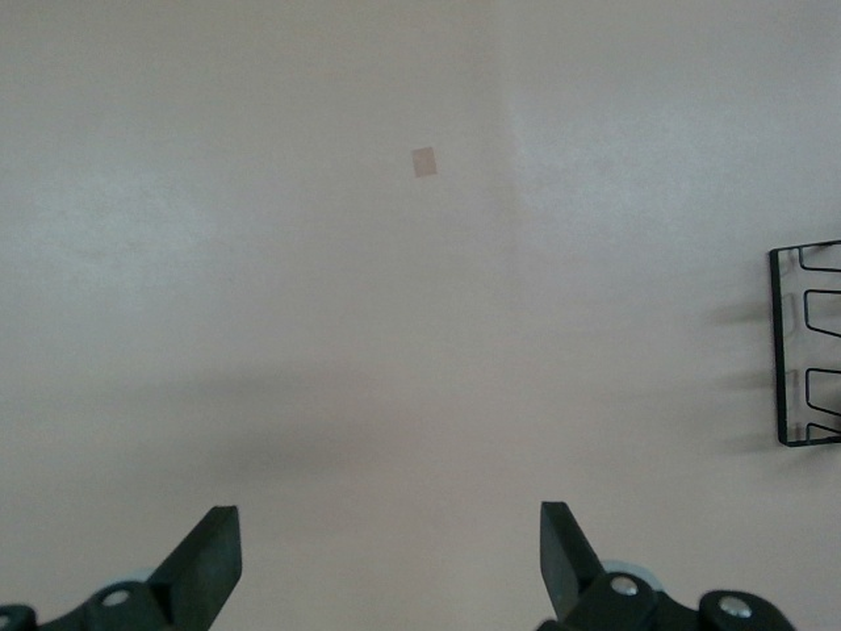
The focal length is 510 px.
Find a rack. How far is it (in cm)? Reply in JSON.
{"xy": [804, 270], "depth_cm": 55.9}
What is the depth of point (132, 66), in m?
0.547
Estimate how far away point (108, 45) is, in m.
0.545
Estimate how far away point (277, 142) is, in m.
0.553
